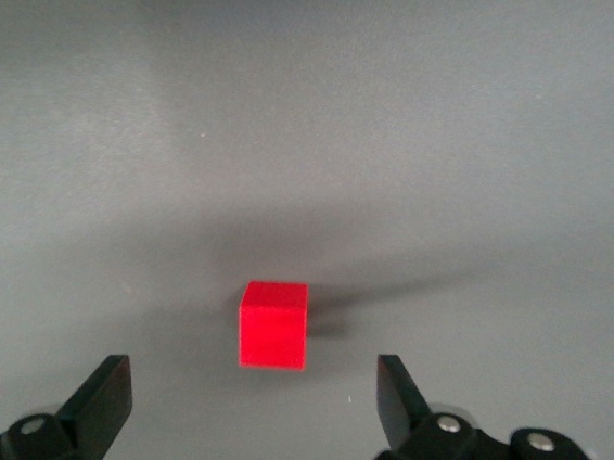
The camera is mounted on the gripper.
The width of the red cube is 33 mm.
